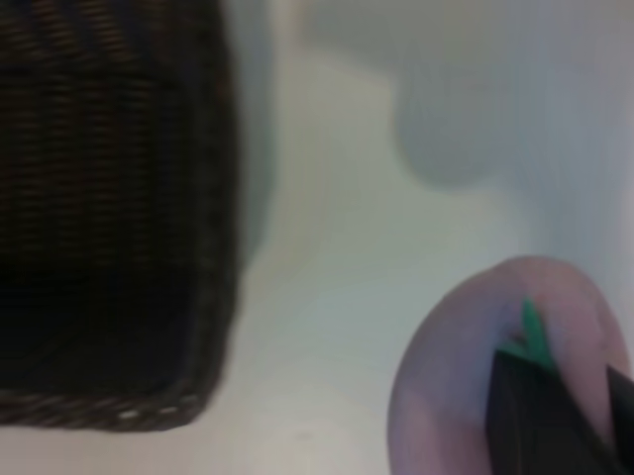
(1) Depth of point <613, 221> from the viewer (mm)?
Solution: ~242 mm
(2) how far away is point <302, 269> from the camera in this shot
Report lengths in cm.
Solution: ~24.6 cm
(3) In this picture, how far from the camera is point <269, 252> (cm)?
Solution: ~24.7 cm
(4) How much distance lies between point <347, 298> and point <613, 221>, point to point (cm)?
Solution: ~13.1 cm
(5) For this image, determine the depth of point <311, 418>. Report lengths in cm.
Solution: ~24.3 cm
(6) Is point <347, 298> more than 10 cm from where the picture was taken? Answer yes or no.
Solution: Yes
